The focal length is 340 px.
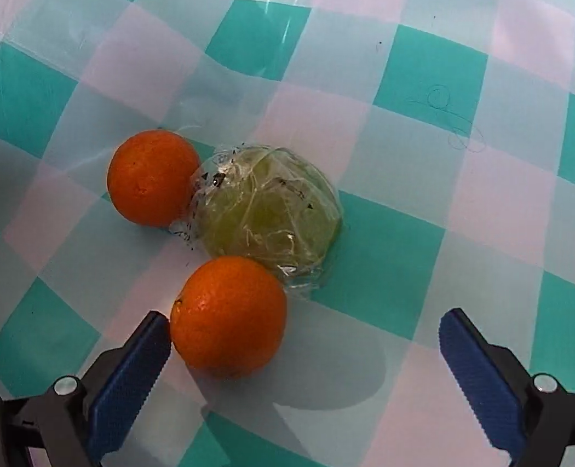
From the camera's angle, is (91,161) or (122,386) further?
(91,161)

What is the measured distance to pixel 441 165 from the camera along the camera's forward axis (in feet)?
0.524

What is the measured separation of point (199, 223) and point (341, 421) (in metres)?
0.092

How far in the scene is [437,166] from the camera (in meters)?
0.160

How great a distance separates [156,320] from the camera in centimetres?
10.2

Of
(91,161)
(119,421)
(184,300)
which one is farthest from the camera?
(91,161)

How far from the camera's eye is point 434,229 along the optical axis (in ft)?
0.486

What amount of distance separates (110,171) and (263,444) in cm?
12.9

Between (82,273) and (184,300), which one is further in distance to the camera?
(82,273)

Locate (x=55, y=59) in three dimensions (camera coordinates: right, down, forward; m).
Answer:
(-0.128, -0.092, 0.133)

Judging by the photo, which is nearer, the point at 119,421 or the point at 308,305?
the point at 119,421

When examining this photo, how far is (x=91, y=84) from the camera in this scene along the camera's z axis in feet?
0.501

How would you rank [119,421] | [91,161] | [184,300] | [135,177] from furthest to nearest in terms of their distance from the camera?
1. [91,161]
2. [135,177]
3. [184,300]
4. [119,421]

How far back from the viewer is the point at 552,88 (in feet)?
0.458

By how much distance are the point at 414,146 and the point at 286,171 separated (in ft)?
0.266

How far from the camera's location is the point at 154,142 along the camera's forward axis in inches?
5.31

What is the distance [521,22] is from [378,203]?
0.152 meters

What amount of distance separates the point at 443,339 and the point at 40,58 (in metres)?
0.230

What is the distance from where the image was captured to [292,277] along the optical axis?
127mm

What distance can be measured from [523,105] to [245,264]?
173mm

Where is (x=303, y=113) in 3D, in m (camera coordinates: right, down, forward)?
(0.008, -0.069, 0.185)

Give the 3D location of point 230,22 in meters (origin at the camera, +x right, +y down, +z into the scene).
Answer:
(-0.040, -0.140, 0.193)

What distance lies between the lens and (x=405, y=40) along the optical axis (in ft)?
0.546
